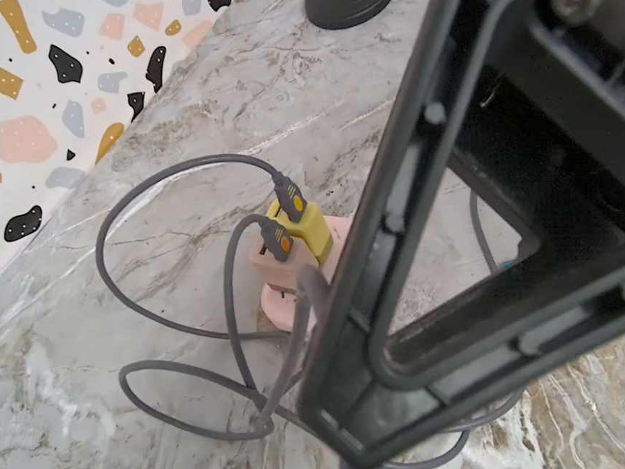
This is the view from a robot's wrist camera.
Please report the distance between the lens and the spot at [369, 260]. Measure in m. 0.073 m
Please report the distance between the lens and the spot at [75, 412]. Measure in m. 0.432 m
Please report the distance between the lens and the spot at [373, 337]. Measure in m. 0.072 m
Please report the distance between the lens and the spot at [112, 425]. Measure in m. 0.413 m
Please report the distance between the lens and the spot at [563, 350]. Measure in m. 0.069 m
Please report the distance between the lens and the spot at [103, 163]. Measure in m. 0.611 m
